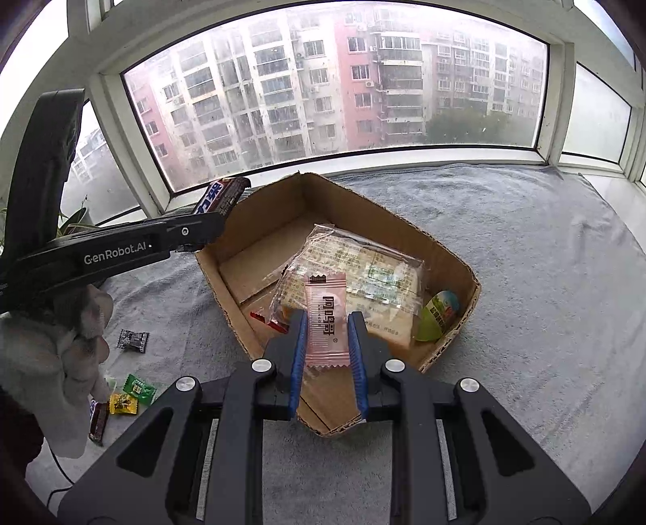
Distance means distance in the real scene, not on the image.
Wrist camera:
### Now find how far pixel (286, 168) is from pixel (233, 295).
252 mm

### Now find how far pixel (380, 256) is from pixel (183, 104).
393 mm

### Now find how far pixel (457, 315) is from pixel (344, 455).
151 mm

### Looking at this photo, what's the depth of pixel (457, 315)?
193 mm

